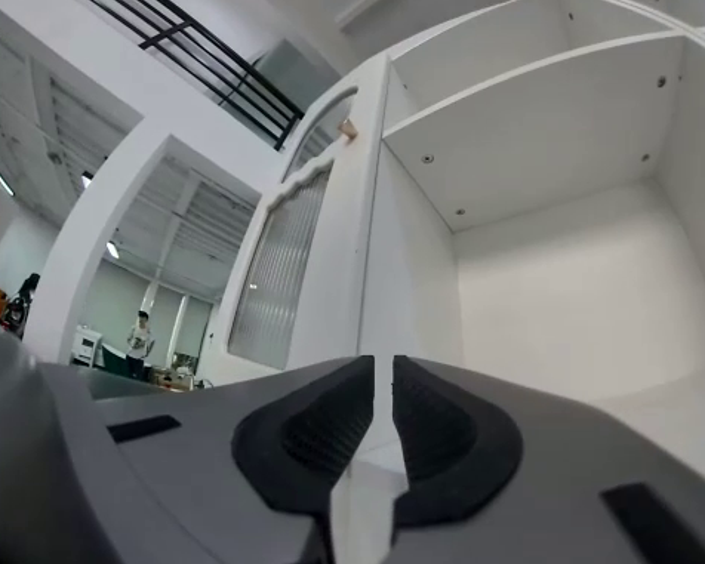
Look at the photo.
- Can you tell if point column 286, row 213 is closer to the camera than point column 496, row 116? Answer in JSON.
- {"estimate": false}
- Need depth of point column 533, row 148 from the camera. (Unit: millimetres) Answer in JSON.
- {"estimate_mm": 189}
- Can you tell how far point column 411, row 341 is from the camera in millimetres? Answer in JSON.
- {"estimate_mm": 206}
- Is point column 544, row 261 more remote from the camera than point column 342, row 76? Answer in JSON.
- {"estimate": false}
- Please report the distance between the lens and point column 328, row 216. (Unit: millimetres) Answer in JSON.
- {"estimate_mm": 213}
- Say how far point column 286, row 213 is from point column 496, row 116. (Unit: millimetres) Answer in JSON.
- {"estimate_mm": 308}
